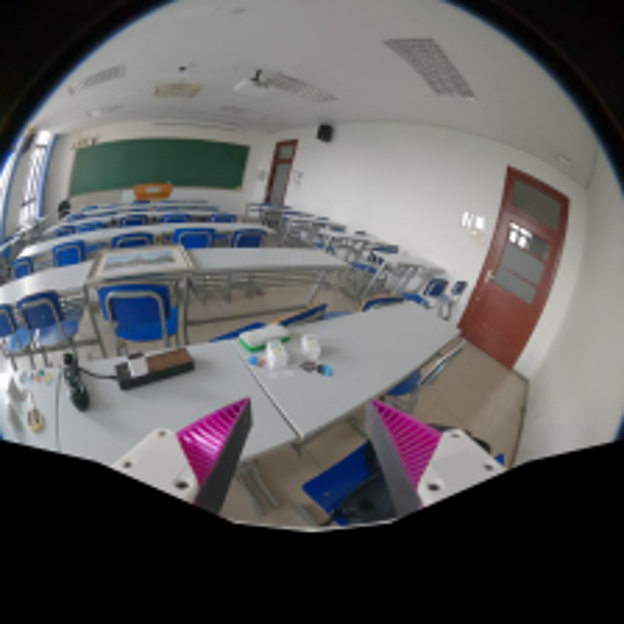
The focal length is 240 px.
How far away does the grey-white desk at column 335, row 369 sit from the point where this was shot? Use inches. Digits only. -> 29.3
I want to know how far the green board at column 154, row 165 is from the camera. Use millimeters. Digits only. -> 4550
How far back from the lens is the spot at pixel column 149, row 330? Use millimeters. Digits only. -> 1131
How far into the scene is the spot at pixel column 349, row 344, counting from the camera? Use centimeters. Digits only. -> 89.1
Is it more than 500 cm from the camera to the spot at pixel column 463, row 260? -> No
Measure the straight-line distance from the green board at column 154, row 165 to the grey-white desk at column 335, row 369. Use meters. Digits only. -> 7.040
